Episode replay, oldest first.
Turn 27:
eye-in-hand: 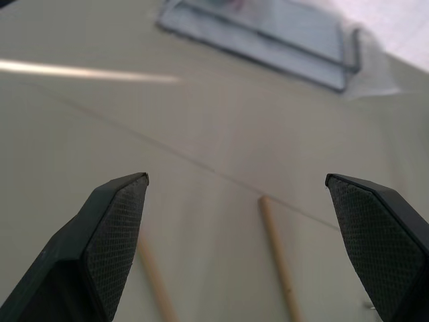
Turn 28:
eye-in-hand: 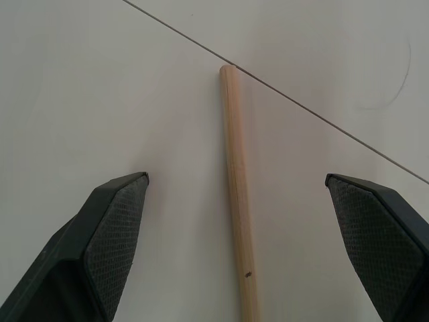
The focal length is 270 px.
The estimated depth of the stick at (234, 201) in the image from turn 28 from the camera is 11.9 cm.
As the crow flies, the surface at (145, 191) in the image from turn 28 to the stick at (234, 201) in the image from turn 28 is 4.1 cm.
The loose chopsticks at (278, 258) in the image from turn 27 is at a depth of 24.4 cm.
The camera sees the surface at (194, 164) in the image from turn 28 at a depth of 12.0 cm.
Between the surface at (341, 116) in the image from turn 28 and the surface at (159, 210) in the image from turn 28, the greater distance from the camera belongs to the surface at (341, 116) in the image from turn 28.
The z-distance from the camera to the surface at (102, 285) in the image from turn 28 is 6.2 cm.
